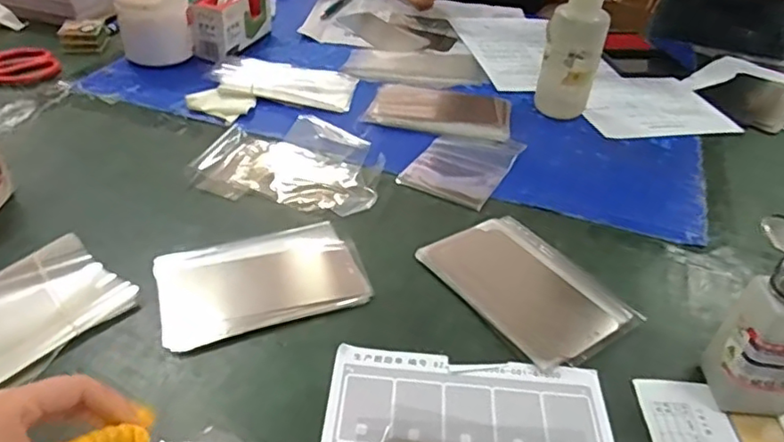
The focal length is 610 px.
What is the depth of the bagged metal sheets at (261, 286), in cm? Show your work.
Opposite edges: (159, 309), (359, 258)
Physical span: about 18.4 cm
Span in the image = sqrt((359 - 159)^2 + (309 - 258)^2) = 206 px
Distance = focal length * physical span / span in the image = 610 * 18.4 / 206 = 54.5 cm
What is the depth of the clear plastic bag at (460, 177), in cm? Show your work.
Opposite edges: (395, 180), (526, 146)
Physical span: about 15.9 cm
Span in the image = sqrt((526 - 395)^2 + (180 - 146)^2) = 135 px
Distance = focal length * physical span / span in the image = 610 * 15.9 / 135 = 71.8 cm
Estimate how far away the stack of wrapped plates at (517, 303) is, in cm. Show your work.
Opposite edges: (416, 253), (644, 320)
Physical span: about 21.9 cm
Span in the image = sqrt((644 - 416)^2 + (320 - 253)^2) = 238 px
Distance = focal length * physical span / span in the image = 610 * 21.9 / 238 = 56.1 cm
